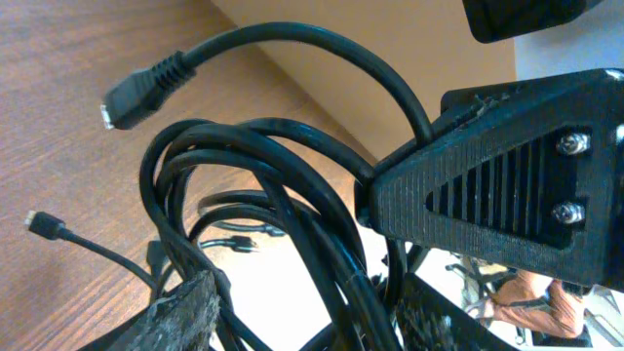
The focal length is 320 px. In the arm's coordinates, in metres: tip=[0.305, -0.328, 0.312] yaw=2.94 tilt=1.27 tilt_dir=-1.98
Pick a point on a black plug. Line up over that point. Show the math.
Black plug: pixel (135, 98)
Spot straight below the gripper: (309, 288)
Offset right in the picture ≈ -0.067 m
Offset up in the picture ≈ 0.048 m
Picture right, in the arm's axes = (cos(yaw), sin(yaw)) = (cos(2.94), sin(2.94)) = (-0.980, 0.200)
Picture up, in the arm's axes = (-sin(yaw), cos(yaw)) = (-0.200, -0.980)
Move = offset right * picture right + offset up * picture up = -0.067 * (-0.980, 0.200) + 0.048 * (-0.200, -0.980) = (0.056, -0.060) m
Goal = tip + move = (0.305, -0.328) + (0.056, -0.060) = (0.361, -0.388) m
Distance to move = sqrt(0.056^2 + (-0.060)^2) = 0.082 m
Lined up before moving (within 0.02 m)? 0.082 >= 0.02, so no
